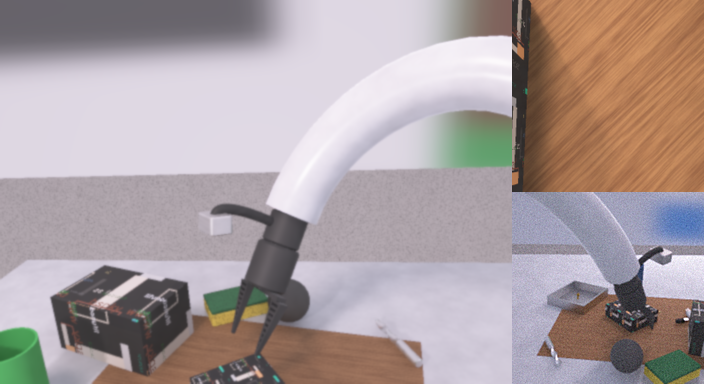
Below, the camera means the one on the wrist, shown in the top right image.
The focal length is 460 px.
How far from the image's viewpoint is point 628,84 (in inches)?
7.73

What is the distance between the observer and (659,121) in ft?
0.637

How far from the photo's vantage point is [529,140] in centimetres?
19.4

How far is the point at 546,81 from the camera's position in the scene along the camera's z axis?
0.197 metres

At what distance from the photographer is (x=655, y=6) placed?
20.0 centimetres
